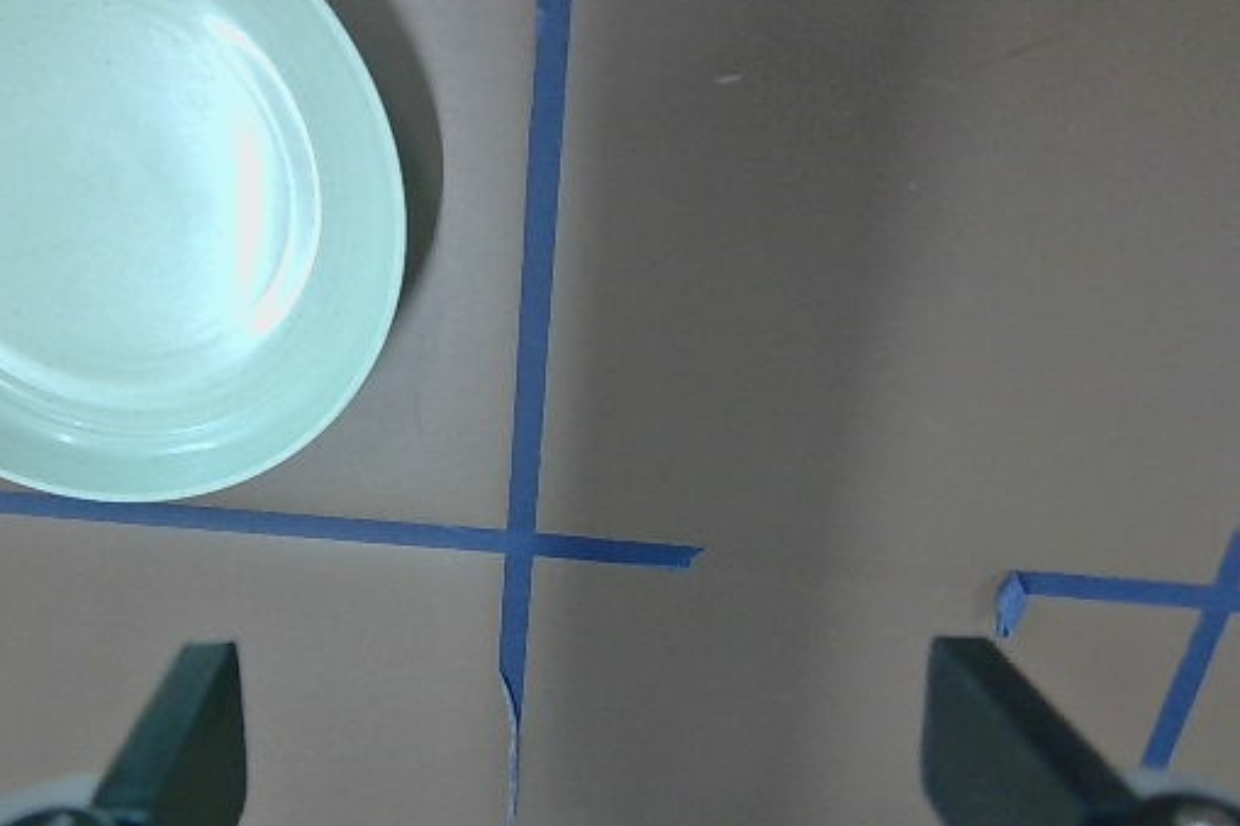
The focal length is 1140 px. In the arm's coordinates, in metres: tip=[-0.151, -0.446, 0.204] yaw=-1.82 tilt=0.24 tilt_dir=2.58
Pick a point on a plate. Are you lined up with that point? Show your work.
Plate: at (76, 191)
Where the gripper would land: (600, 227)
Gap right in the picture ~ -0.160 m
Gap up in the picture ~ 0.012 m
Picture right, in the arm's axes = (cos(yaw), sin(yaw)) = (cos(-1.82), sin(-1.82)) = (-0.247, -0.969)
Picture up, in the arm's axes = (-sin(yaw), cos(yaw)) = (0.969, -0.247)
Move = gap right * picture right + gap up * picture up = -0.160 * (-0.247, -0.969) + 0.012 * (0.969, -0.247) = (0.051, 0.152) m
Target = tip + move = (-0.151, -0.446) + (0.051, 0.152) = (-0.100, -0.294) m
Distance to move = sqrt(0.051**2 + 0.152**2) = 0.160 m
Lined up (within 0.02 m)? 0.160 >= 0.02, so no
